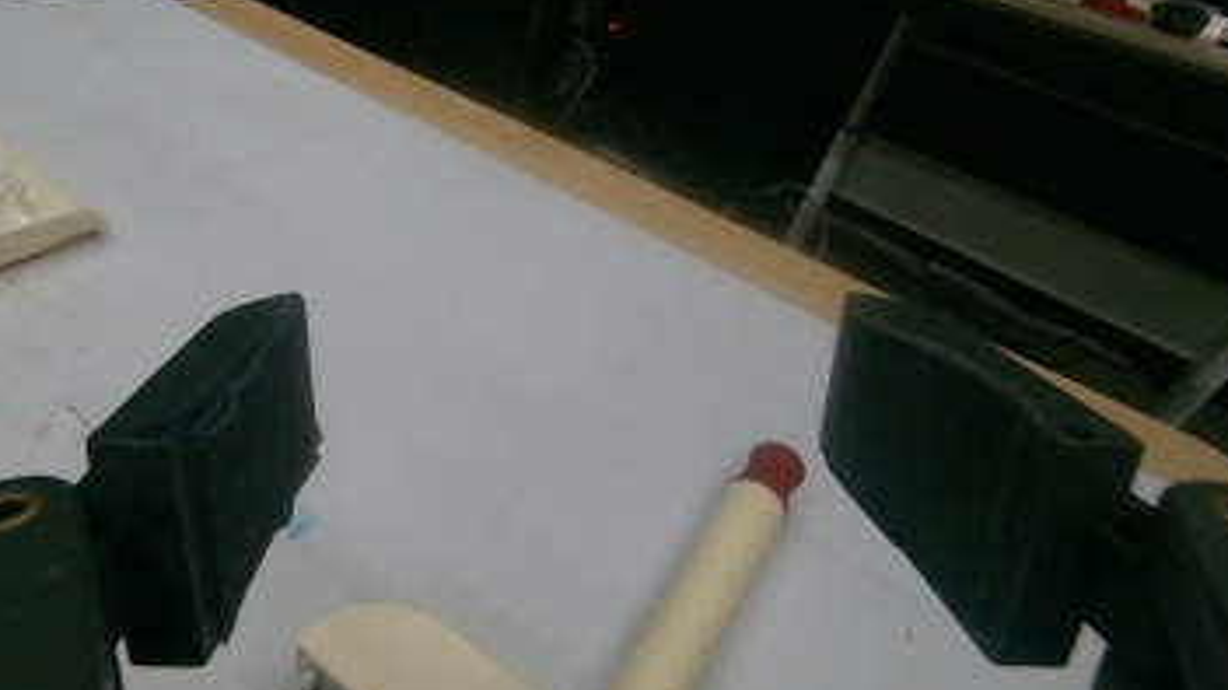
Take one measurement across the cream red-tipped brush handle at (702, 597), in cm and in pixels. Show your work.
Physical span ≈ 2.0 cm
Edge pixels: (672, 581), (730, 613)
Apparent span = sqrt((730 - 672)^2 + (613 - 581)^2) = 66 px
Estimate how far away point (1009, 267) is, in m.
1.499
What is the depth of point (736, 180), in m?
1.790
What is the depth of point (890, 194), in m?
1.556
